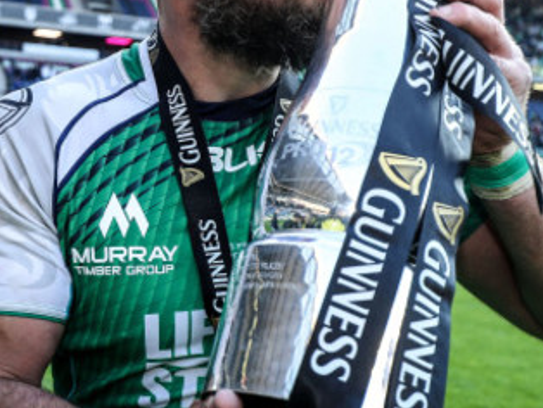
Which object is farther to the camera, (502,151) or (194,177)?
(194,177)

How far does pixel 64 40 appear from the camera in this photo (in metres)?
40.0

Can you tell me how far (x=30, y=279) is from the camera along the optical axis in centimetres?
148

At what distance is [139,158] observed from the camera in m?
1.63

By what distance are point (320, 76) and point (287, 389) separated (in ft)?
1.32

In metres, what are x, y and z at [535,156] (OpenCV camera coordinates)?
(0.37, -0.07, 1.31)

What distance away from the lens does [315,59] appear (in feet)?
3.96

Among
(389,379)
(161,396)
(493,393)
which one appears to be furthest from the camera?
(493,393)

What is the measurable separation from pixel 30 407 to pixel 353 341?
1.89ft

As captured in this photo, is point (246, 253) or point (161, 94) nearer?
point (246, 253)

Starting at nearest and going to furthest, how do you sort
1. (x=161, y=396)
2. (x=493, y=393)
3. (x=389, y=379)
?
1. (x=389, y=379)
2. (x=161, y=396)
3. (x=493, y=393)

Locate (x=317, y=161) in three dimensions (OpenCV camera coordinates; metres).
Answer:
(0.05, -0.05, 1.09)

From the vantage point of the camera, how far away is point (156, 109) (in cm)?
169

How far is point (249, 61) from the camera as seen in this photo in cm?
167

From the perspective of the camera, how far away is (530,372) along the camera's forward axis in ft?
25.3

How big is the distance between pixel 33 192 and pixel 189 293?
303mm

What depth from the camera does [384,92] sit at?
111cm

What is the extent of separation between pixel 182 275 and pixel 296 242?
0.53 meters

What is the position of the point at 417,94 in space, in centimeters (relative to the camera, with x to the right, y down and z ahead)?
(18, -13, 113)

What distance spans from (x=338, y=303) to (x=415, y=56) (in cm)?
34

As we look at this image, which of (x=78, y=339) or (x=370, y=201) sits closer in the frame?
(x=370, y=201)

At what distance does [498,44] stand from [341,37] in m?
0.22

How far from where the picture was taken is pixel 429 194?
43.1 inches
